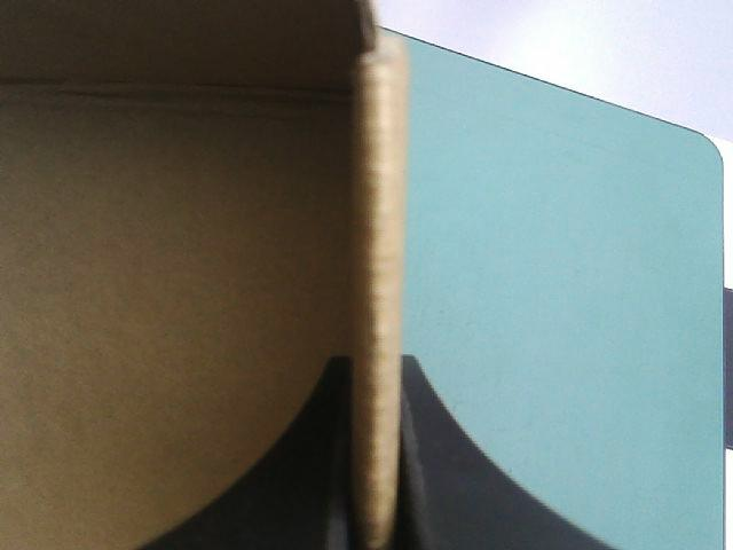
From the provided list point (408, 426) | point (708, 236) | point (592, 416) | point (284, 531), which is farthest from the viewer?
point (708, 236)

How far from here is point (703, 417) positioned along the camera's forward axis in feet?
1.534

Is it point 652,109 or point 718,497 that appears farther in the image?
point 652,109

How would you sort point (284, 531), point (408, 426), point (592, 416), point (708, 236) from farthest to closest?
point (708, 236), point (592, 416), point (408, 426), point (284, 531)

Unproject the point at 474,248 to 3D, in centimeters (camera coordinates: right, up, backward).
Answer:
(9.1, 0.0, -47.3)

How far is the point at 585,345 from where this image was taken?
0.465 m

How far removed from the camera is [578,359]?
1.510 ft

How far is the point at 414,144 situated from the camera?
493 millimetres

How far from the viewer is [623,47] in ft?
1.899

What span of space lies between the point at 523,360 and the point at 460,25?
31.8 cm

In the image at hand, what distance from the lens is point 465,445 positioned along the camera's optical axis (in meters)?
0.086

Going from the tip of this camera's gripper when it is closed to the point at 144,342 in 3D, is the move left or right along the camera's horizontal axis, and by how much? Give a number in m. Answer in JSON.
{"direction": "left", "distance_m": 0.065}

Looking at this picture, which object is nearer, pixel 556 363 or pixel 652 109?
pixel 556 363

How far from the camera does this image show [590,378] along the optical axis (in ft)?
1.499

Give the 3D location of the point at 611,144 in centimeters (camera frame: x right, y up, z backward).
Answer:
(23.1, 9.7, -53.6)

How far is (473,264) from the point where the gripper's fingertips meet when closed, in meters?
0.357

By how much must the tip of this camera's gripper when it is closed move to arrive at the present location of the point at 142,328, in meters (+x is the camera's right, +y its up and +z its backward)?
(-0.066, 0.009, -0.042)

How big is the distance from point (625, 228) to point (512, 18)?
23.1 centimetres

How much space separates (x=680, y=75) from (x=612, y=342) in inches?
11.91

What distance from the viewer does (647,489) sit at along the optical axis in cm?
43.8

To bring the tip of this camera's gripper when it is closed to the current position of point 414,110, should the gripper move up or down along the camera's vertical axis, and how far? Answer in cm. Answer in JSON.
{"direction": "up", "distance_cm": 15.5}

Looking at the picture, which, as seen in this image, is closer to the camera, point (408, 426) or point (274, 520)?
point (274, 520)

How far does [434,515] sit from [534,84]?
20.91 inches

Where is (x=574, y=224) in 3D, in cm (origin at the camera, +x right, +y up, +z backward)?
(18.4, 2.2, -50.0)

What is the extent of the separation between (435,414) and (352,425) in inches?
0.57

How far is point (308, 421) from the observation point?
91 mm

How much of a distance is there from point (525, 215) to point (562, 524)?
44.6cm
